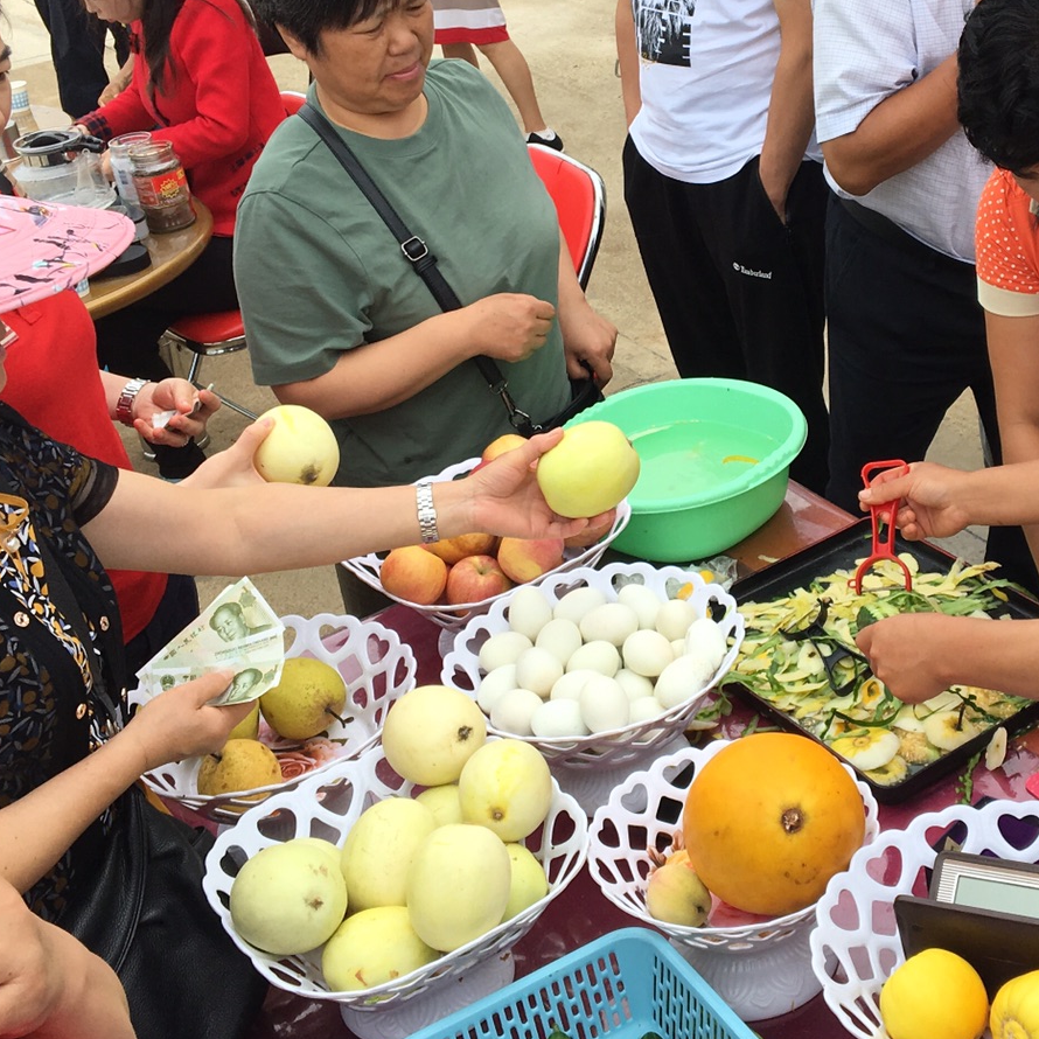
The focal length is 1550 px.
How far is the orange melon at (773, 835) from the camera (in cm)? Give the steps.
Edge pixels: (773, 731), (773, 916)
Real size ≈ 20.4 cm
Size in the image = 916 − 731 = 185 px
Distance = focal length × real size ÷ size in the image = 1550 × 20.4 ÷ 185 = 170.9 cm
